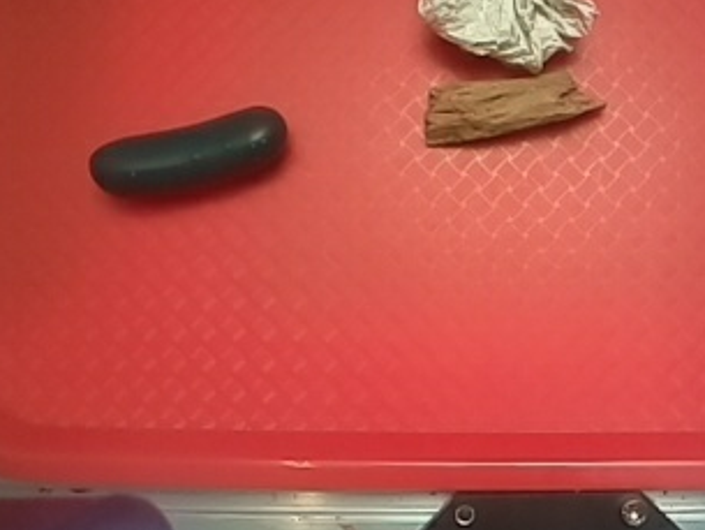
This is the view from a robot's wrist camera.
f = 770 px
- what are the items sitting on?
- They're on a red plastic tray with a textured woven pattern.
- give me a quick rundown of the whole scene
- A red textured tray holds a dark green, pickle-shaped object on the left and a rough brown piece that looks like wood on the right. Crumpled silvery foil is partly cut off at the top edge. Below the tray there's a metal strip, a black bracket with screws and a blurry purple shape in the corner.
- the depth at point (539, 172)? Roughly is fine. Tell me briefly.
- The depth of point (539, 172) is 282 mm.
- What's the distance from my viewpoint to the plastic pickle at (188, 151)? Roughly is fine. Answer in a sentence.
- The distance from the camera to the plastic pickle at (188, 151) is 286 mm.
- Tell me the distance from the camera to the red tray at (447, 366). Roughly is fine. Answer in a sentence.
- The range from the camera to the red tray at (447, 366) is 282 mm.
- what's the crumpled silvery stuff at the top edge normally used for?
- wrapping or covering food
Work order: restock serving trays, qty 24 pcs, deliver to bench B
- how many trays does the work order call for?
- 24 pcs
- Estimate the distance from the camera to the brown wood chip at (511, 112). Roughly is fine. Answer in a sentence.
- The distance between the lens and the brown wood chip at (511, 112) is 274 mm.
